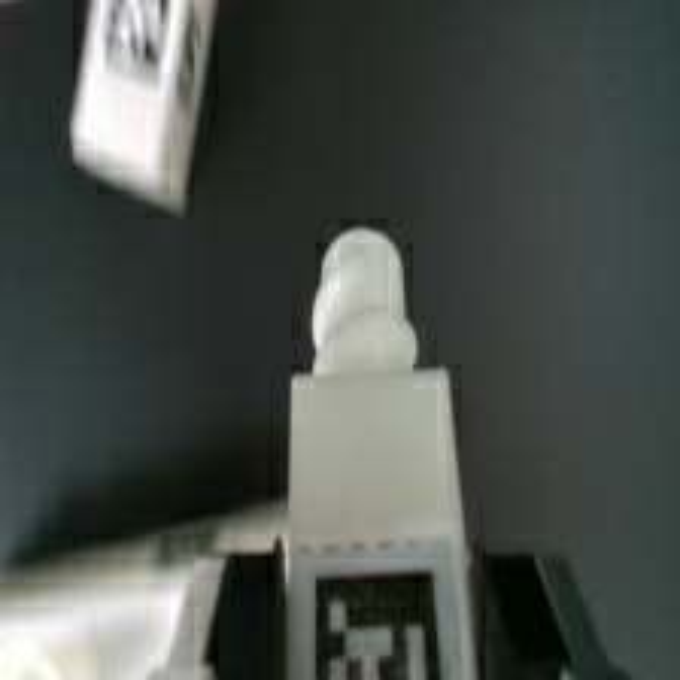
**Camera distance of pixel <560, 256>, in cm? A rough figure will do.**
About 20 centimetres.

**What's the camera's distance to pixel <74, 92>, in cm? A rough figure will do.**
The depth is 19 centimetres.

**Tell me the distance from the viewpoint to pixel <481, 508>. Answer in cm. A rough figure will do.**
I'd estimate 19 centimetres.

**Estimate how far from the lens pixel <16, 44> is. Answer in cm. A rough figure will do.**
Looks like 19 centimetres.

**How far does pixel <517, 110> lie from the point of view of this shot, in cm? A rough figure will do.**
20 centimetres or so.

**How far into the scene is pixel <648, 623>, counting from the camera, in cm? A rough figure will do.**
I'd say 20 centimetres.

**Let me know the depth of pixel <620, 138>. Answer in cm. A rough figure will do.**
20 centimetres from the camera.

